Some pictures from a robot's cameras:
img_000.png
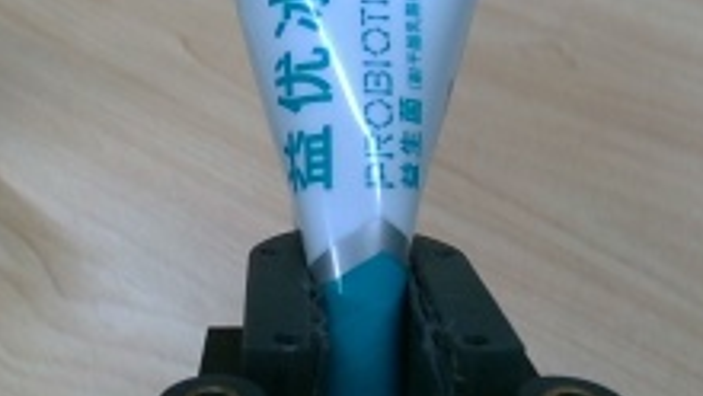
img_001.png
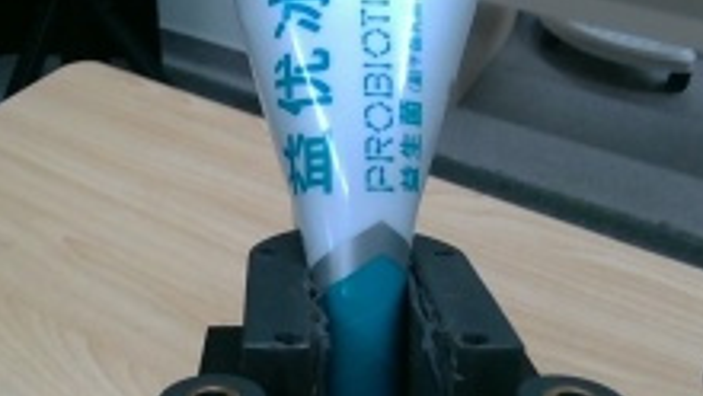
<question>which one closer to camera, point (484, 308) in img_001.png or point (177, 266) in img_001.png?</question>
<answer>Point (484, 308) in img_001.png.</answer>
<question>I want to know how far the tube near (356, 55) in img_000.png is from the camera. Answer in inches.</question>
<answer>Roughly 3.5 inches.</answer>
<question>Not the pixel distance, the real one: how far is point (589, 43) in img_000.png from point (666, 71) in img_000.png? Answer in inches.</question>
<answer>Roughly 1.1 inches.</answer>
